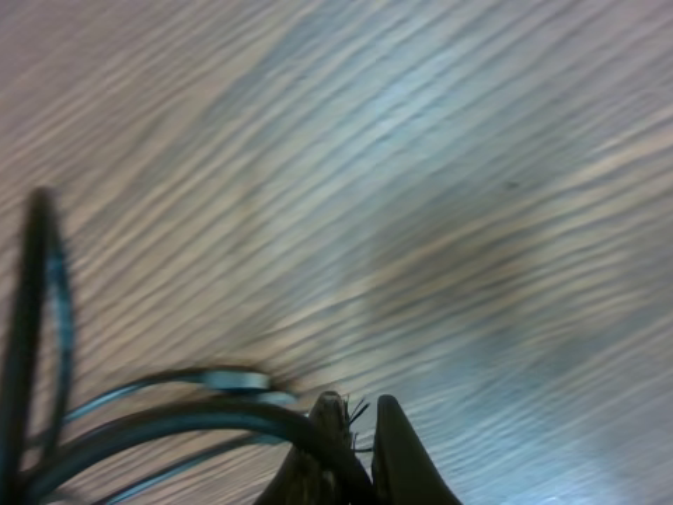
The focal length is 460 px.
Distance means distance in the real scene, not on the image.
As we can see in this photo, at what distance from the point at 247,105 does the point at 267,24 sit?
0.039 metres

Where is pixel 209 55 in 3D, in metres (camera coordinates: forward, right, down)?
(0.223, -0.060, -0.095)

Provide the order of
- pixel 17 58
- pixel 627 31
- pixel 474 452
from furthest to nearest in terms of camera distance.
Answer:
pixel 17 58 > pixel 474 452 > pixel 627 31

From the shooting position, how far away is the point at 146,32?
0.227m

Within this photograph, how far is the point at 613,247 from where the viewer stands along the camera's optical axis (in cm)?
19.6

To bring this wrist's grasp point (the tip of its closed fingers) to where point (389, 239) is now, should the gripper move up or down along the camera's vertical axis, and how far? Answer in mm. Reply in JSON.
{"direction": "up", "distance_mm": 41}

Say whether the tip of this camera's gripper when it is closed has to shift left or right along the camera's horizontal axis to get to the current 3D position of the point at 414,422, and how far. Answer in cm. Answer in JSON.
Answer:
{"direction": "right", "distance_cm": 3.2}

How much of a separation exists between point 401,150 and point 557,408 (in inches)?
5.67

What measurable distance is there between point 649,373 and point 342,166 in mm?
173

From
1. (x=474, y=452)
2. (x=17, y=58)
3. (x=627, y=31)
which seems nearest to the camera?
(x=627, y=31)

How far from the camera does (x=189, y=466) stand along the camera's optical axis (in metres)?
0.253

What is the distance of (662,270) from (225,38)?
0.230m

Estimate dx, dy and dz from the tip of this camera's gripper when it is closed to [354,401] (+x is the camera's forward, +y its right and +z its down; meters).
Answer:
(0.135, 0.002, 0.041)

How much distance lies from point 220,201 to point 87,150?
0.248 feet

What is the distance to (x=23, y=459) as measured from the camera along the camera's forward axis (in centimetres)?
27.4

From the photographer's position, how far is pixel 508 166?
20.1cm

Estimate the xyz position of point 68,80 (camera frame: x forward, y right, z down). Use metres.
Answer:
(0.239, -0.135, -0.087)

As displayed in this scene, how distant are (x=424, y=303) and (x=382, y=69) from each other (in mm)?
111

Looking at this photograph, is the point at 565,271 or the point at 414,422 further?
the point at 414,422

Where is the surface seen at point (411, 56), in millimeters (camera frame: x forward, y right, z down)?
(204, 34, -89)

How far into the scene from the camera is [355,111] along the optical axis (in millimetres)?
212

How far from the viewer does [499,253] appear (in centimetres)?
20.7

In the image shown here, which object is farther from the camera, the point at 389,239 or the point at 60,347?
the point at 60,347

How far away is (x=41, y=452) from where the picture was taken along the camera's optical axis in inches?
10.68

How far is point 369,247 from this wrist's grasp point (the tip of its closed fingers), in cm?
13.0

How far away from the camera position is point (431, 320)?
217mm

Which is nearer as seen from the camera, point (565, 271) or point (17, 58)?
point (565, 271)
